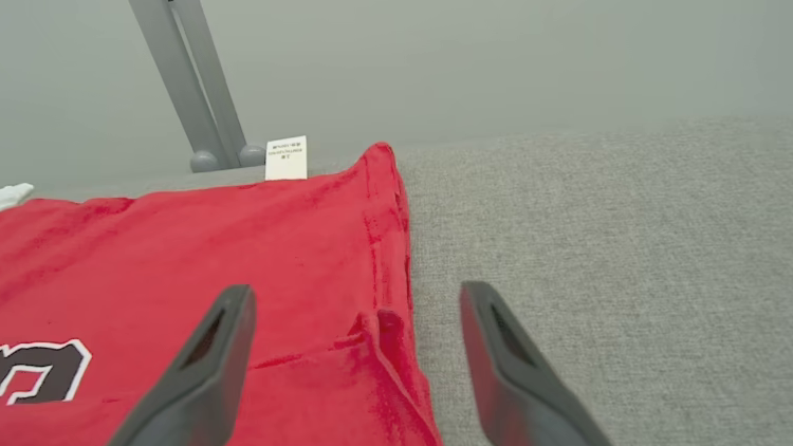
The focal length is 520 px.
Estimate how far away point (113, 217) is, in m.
0.318
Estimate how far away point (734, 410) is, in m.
0.165
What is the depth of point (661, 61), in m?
0.562
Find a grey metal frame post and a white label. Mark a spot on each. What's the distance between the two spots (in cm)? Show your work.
Grey metal frame post: at (170, 14), depth ≈ 58.6 cm
White label: at (288, 156), depth ≈ 34.0 cm
Difference across the image ≈ 26.2 cm
Depth difference = 58.6 - 34.0 = 24.6 cm
Distance = √(difference across the image² + depth difference²) = √(26.2² + 24.6²) = 35.9 cm
